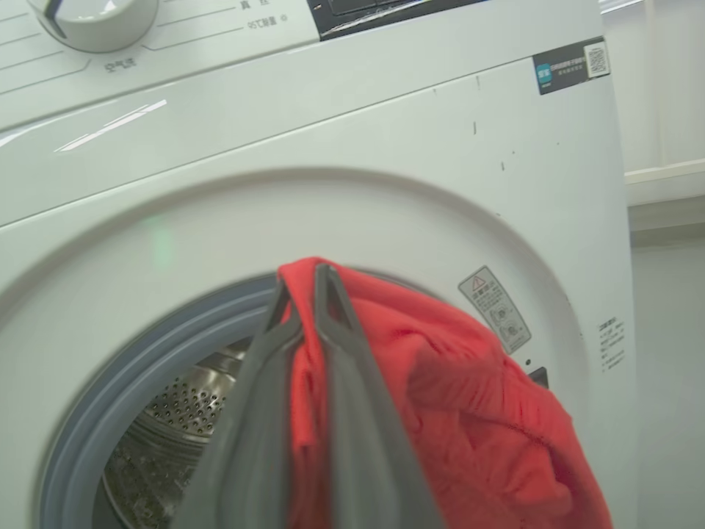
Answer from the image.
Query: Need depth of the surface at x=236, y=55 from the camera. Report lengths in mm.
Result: 175 millimetres
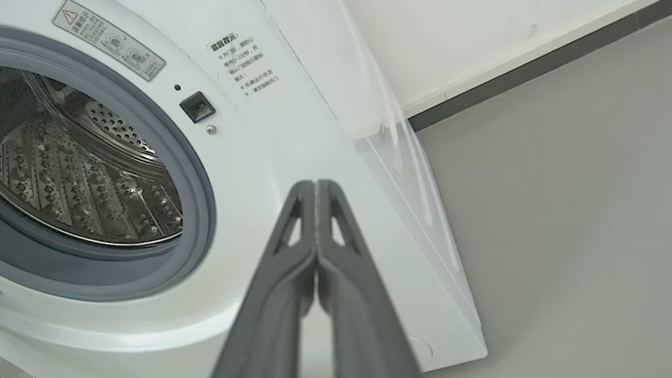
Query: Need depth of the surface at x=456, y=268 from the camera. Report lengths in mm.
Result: 619 millimetres
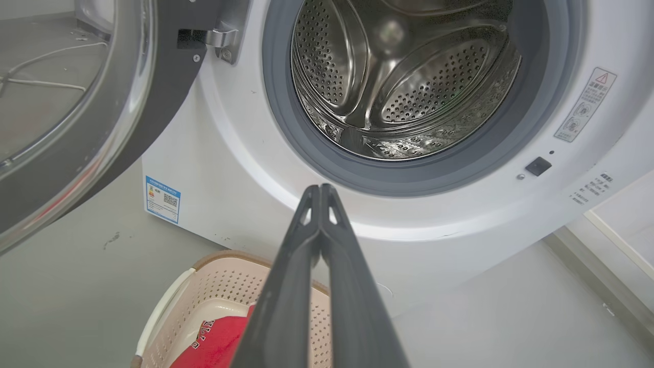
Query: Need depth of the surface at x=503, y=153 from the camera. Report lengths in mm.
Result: 317 millimetres
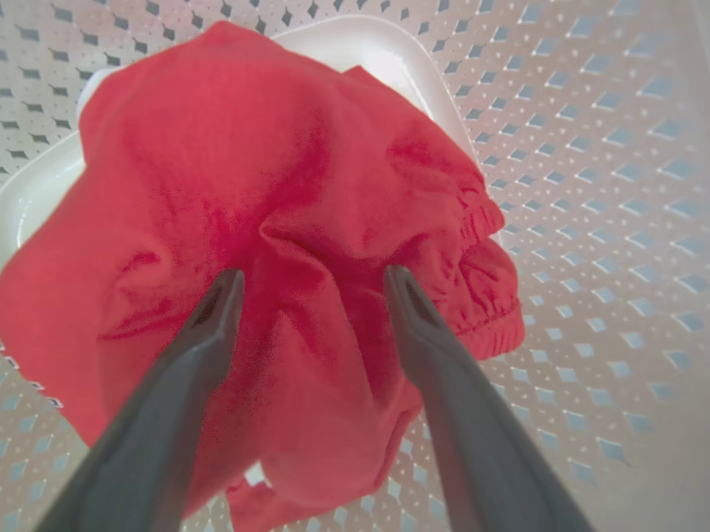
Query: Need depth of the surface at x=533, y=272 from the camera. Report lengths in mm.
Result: 209 millimetres
